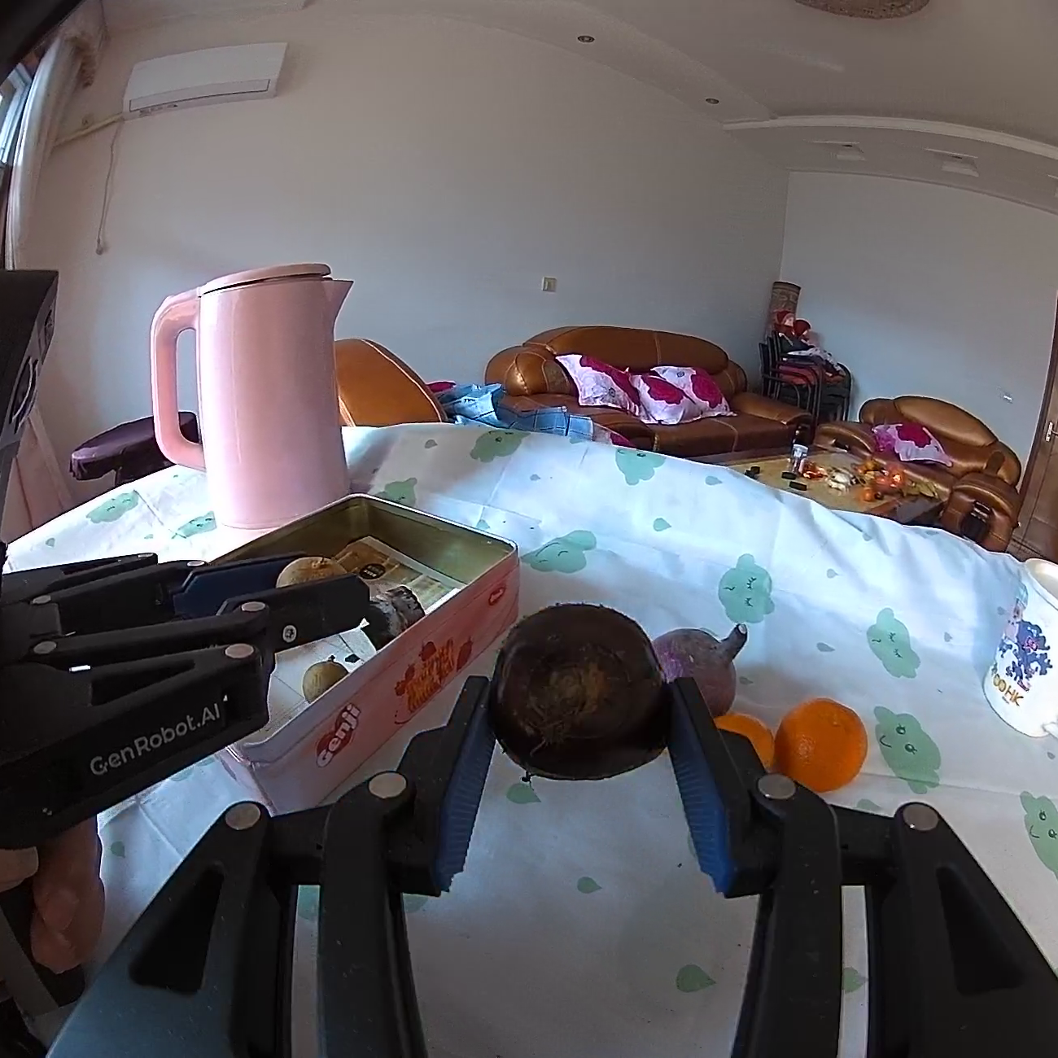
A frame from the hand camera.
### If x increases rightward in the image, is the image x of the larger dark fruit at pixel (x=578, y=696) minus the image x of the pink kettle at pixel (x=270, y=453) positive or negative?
Positive

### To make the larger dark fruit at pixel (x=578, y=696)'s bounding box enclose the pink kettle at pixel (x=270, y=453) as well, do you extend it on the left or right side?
Left

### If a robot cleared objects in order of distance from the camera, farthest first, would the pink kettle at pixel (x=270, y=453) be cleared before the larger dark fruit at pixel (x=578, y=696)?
Yes

